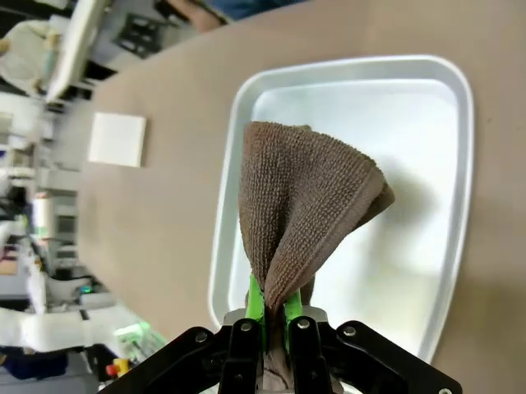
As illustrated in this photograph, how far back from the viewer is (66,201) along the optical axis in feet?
6.13

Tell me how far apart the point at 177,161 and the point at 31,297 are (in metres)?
2.31

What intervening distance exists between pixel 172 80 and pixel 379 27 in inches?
16.12

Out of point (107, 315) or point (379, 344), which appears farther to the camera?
point (107, 315)

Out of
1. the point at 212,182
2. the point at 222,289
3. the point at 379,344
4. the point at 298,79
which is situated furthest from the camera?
the point at 212,182

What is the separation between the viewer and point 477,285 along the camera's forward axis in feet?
0.74

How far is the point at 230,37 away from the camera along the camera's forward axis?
0.45m

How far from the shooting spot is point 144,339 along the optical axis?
0.82 meters

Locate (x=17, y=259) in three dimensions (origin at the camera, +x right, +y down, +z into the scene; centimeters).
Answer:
(-240.5, 55.3, 219.9)

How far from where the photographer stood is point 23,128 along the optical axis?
13.328 ft

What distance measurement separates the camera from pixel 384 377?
0.08 meters

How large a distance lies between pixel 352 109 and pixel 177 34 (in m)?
2.38

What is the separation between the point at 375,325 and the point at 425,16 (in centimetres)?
34.7

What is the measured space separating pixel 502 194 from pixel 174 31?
2.62 m

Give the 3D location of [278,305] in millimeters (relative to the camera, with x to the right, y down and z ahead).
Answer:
(6, 40, 113)

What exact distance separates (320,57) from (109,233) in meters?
0.65

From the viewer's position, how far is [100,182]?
0.76 meters

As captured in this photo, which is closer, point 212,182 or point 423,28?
point 423,28

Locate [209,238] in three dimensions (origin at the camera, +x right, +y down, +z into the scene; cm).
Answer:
(-8.2, 5.5, 45.3)

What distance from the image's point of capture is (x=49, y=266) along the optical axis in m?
1.79

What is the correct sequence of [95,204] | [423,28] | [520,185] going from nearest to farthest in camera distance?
1. [520,185]
2. [423,28]
3. [95,204]

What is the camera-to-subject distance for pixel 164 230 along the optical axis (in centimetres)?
53.5

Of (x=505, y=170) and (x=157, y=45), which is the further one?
(x=157, y=45)
